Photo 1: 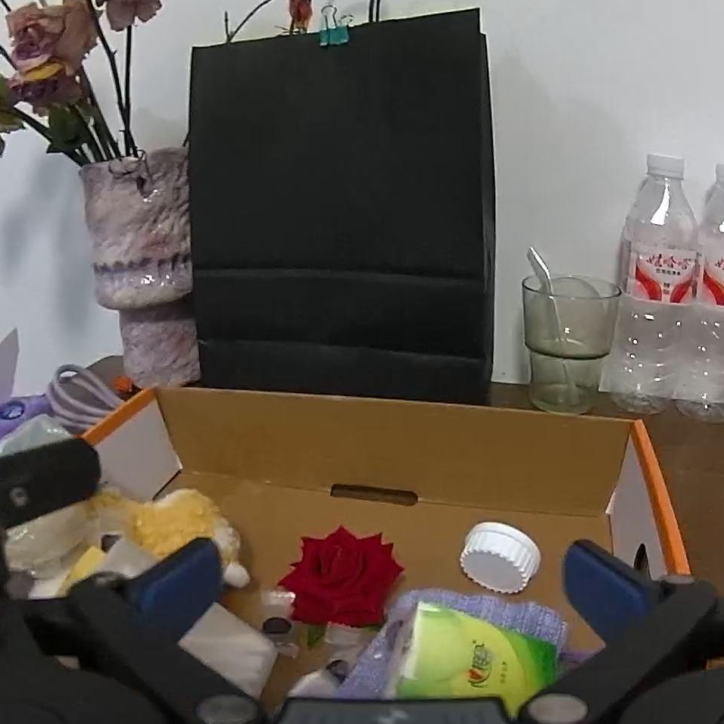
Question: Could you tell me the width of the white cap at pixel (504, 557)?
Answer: about 0.040 meters

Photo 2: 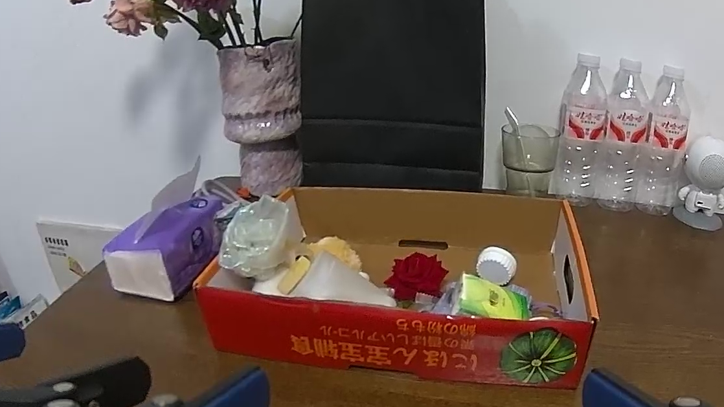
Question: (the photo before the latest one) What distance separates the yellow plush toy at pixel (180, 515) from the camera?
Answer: about 0.276 meters

